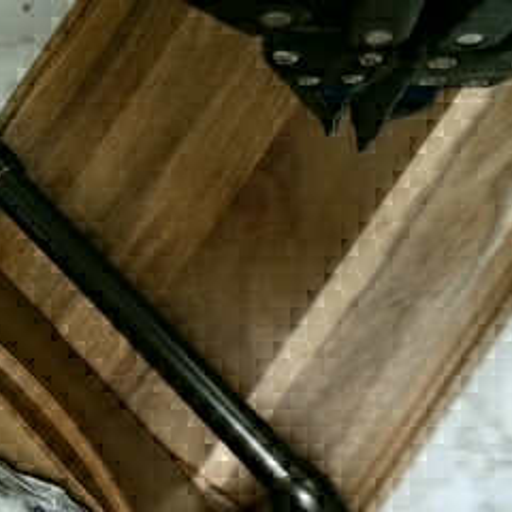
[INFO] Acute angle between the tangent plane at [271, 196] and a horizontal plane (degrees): 2°
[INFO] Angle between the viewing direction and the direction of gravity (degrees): 8°
